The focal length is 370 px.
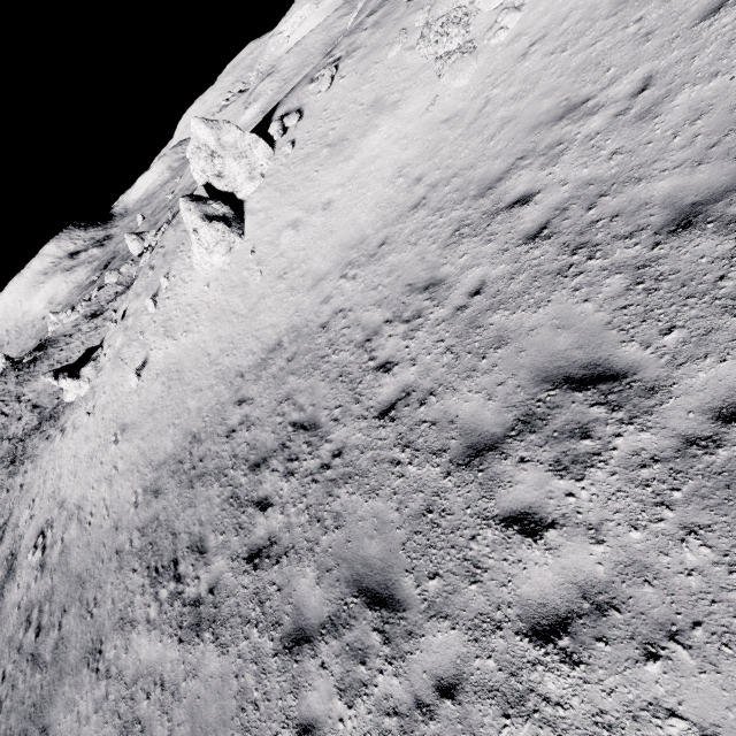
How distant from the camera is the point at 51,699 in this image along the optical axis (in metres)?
9.68

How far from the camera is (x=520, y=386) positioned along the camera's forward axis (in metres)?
5.30

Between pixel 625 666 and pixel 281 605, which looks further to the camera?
pixel 281 605

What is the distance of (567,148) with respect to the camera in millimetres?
6852

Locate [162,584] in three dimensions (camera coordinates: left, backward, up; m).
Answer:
(5.12, -9.18, -5.41)

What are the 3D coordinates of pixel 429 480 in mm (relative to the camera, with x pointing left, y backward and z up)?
(-953, -5699, -1736)

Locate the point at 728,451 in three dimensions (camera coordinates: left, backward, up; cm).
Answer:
(-336, -343, -78)

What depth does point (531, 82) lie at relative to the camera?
27.5 feet

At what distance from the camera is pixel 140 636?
28.6 ft

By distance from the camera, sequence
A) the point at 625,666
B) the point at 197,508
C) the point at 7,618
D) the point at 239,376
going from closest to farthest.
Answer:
the point at 625,666, the point at 197,508, the point at 239,376, the point at 7,618

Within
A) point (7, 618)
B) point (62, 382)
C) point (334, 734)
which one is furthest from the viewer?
point (62, 382)

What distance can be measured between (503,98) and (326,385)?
821 cm

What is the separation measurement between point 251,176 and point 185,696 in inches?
684

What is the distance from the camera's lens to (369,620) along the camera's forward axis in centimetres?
520

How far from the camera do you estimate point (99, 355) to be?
25344 mm

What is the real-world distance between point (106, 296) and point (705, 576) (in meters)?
55.4

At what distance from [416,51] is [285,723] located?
1741 centimetres

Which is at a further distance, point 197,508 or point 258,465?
point 197,508

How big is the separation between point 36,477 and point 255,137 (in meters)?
24.2

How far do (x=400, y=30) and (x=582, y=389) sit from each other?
15.3m

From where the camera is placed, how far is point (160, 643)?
26.7 feet

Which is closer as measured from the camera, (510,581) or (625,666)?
(625,666)

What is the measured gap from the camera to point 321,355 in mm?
9727
